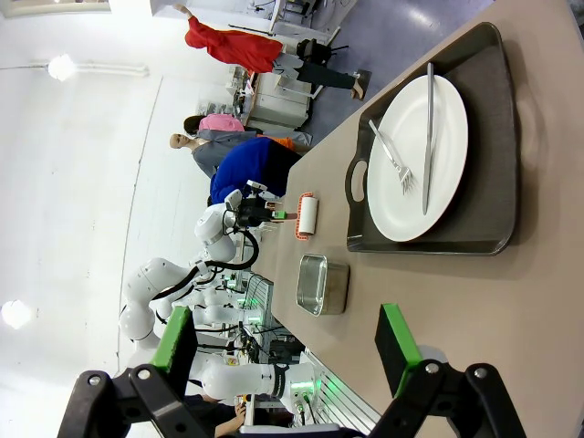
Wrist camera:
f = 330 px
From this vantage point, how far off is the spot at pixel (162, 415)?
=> 81 millimetres.
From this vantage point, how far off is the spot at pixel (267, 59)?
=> 2516 millimetres.
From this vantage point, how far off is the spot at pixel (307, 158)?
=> 1120 millimetres.
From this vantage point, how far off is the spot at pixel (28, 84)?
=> 3442 millimetres.
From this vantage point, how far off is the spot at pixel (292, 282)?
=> 1059 millimetres.
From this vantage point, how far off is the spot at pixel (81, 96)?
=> 3752 millimetres.
